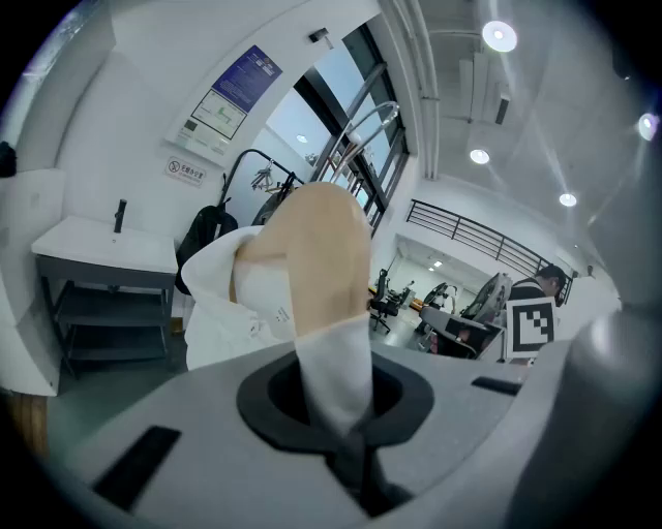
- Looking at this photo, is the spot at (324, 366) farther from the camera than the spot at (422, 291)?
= nope
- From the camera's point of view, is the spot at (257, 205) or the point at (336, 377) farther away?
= spot at (257, 205)
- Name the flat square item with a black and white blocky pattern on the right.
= A fiducial marker
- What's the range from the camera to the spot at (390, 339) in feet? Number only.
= 10.2
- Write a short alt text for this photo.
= A fisheye view of a bright indoor room, with a tan and white item up close in the middle.
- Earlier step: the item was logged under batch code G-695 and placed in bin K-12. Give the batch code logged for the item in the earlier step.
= G-695
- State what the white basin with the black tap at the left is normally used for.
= Washing hands or rinsing things
